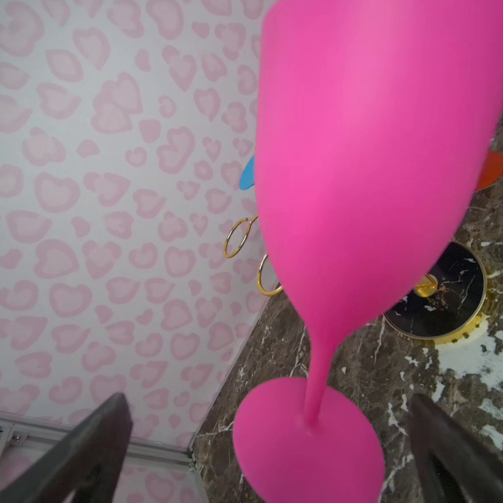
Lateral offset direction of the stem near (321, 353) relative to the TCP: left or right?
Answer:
right
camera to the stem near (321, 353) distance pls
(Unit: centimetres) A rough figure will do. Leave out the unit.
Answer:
12
